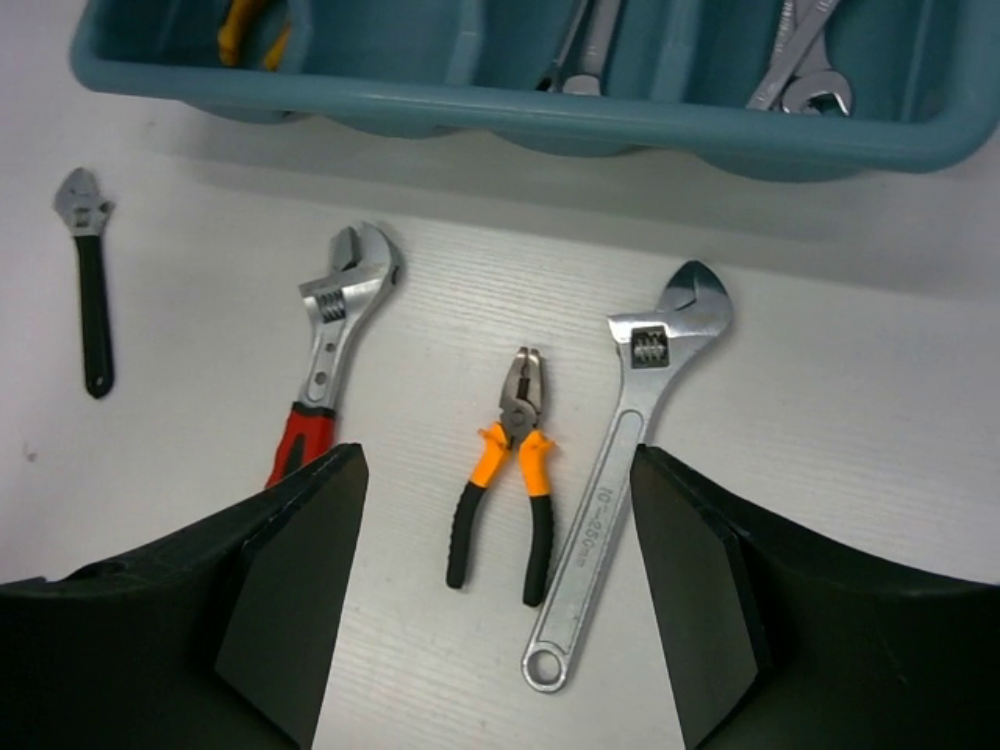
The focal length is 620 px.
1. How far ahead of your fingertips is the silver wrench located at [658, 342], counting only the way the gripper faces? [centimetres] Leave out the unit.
15.0
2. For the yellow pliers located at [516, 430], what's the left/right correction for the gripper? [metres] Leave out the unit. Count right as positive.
0.011
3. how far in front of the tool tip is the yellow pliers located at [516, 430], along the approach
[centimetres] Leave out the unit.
12.1
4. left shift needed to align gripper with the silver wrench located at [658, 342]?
no
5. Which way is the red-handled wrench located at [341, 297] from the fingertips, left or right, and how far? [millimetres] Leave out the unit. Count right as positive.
-99
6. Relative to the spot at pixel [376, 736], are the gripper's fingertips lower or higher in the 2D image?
higher
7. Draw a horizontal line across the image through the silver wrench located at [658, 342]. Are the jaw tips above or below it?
below
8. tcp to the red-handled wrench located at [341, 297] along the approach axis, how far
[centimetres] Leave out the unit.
21.2
